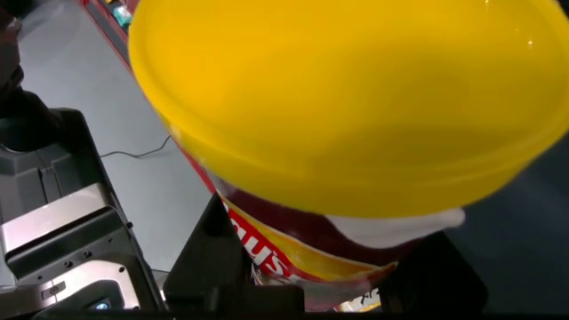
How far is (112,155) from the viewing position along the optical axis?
57.62 inches

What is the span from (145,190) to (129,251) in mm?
1018

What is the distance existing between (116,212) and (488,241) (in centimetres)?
45.7

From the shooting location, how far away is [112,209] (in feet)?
1.423

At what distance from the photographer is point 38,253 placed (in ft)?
1.303

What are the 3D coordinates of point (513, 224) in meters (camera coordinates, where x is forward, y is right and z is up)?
(0.228, 0.183, -0.050)

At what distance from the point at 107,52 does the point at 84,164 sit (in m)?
1.719

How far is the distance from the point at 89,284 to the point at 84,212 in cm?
10.2

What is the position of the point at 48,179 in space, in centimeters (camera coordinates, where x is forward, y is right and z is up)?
(45.0, -36.0, -2.8)

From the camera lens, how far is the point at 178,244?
120.6cm

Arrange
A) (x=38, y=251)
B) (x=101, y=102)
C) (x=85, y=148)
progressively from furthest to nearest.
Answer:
(x=101, y=102)
(x=85, y=148)
(x=38, y=251)

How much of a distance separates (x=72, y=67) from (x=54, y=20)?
0.610 metres

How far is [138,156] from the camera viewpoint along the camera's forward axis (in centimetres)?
143.5

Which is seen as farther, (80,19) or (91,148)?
(80,19)

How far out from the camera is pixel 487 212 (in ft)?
0.769

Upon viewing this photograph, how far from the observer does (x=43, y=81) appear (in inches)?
70.39

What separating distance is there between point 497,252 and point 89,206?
48.9 cm

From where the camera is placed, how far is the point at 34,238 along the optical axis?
398mm

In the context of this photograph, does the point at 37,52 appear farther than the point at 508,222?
Yes

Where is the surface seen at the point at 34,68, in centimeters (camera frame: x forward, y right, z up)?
(186.3, -158.3, 59.2)

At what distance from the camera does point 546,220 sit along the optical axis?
0.751ft

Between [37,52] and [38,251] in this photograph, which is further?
[37,52]

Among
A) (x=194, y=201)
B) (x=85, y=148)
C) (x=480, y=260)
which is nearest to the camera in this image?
(x=480, y=260)
